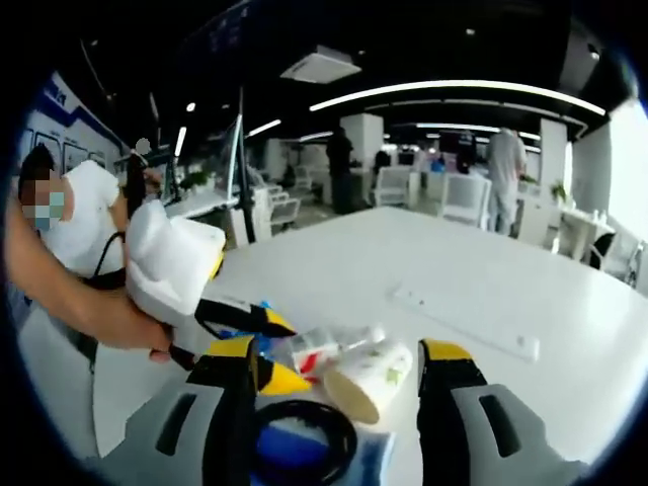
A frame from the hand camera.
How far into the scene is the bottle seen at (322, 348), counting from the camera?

~20.9 cm

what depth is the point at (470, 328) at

~27.3 cm

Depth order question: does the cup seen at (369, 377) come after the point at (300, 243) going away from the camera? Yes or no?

no

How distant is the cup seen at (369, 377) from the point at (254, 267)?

~39.7 cm

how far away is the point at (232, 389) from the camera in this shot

~5.7 cm

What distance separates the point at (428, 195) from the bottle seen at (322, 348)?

~480.1 cm

